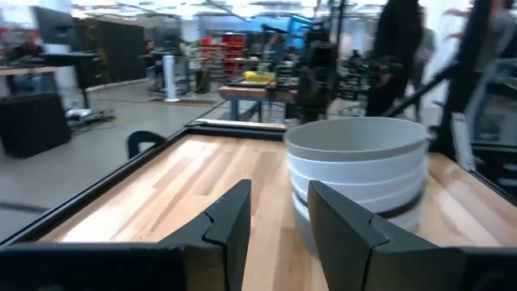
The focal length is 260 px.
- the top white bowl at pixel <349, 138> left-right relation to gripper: right
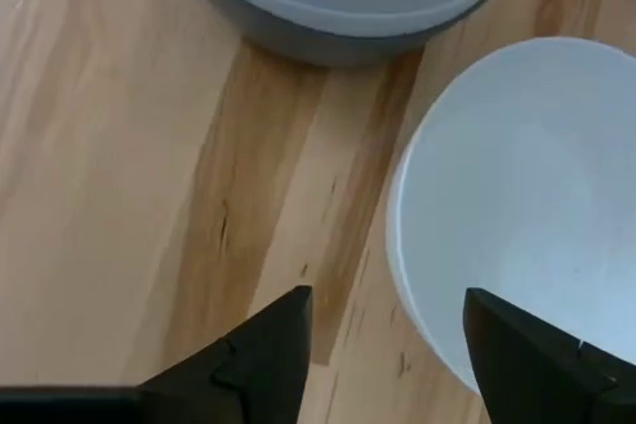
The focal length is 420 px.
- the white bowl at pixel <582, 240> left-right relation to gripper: right
